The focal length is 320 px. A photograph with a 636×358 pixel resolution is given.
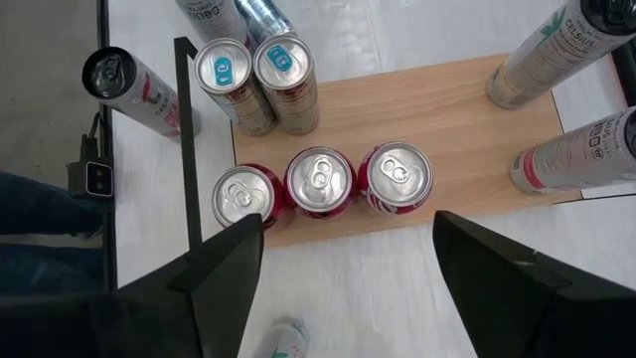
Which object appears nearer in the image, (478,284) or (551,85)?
(478,284)

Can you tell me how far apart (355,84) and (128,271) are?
0.395 m

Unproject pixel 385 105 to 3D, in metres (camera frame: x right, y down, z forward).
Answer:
(0.087, -0.092, 0.404)

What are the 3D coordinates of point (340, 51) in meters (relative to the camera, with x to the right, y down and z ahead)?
(0.036, -0.186, 0.467)

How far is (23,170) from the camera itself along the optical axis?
51.62 inches

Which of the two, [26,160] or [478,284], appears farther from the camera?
[26,160]

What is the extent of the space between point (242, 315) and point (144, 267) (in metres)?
0.418

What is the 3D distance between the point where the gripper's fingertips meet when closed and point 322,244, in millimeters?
325

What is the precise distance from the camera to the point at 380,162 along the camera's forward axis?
273mm

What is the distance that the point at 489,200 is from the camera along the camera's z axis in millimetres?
379

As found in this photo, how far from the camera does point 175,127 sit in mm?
407

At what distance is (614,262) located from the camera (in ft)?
1.323

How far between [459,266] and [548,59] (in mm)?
301

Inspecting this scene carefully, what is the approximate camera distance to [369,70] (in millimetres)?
461

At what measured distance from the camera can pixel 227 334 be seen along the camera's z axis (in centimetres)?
7.6

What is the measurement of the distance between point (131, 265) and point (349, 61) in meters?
0.417

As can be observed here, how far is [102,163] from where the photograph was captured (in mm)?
435

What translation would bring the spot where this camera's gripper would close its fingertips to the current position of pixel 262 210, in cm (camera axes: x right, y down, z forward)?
(-5.5, 0.8, 16.2)

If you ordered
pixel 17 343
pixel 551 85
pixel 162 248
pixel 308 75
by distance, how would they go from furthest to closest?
pixel 162 248 > pixel 551 85 > pixel 308 75 > pixel 17 343

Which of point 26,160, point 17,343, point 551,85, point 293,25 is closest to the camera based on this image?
point 17,343

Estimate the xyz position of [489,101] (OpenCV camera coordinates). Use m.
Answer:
(0.216, -0.096, 0.398)

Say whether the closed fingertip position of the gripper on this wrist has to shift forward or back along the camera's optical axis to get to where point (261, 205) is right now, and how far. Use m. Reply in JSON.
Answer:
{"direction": "forward", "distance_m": 0.163}

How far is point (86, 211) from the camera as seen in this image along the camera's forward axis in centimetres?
104.3

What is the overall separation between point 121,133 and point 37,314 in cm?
50.6

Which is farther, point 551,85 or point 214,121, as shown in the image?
point 214,121

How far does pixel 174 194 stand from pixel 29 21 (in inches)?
64.55

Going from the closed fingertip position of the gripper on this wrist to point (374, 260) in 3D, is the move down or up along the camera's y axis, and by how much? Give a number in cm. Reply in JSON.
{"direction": "down", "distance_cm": 8.7}
